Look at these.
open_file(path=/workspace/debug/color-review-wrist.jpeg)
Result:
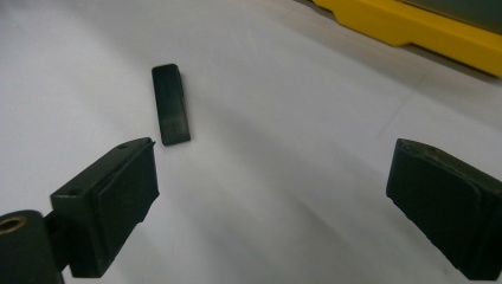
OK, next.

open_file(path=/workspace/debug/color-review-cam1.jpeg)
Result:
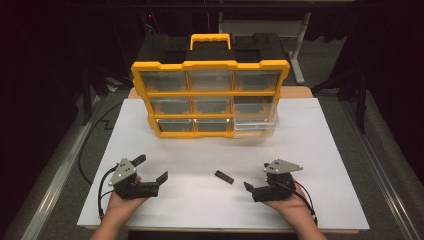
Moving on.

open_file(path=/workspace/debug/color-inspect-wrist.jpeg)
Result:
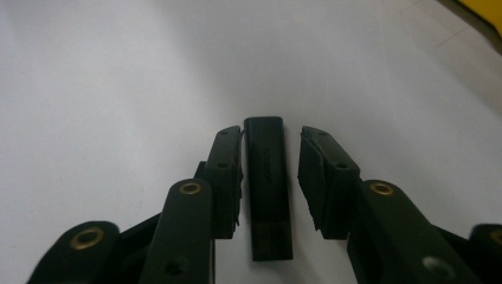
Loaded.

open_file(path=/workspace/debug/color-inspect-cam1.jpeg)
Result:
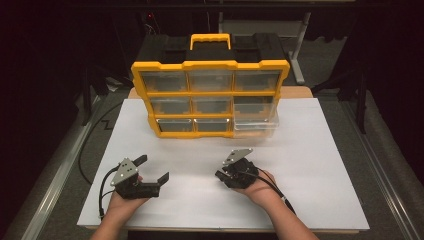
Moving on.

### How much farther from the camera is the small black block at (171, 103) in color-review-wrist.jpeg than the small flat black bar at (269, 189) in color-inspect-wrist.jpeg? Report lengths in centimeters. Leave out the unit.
4.9

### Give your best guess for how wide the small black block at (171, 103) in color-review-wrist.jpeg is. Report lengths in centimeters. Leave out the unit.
1.8

